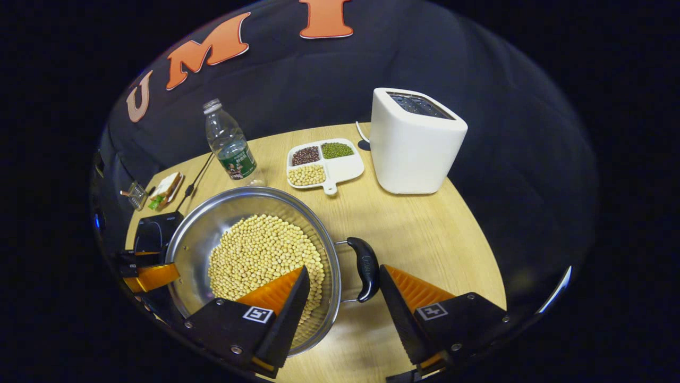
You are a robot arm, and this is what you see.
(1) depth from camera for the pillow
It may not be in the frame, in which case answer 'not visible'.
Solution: not visible
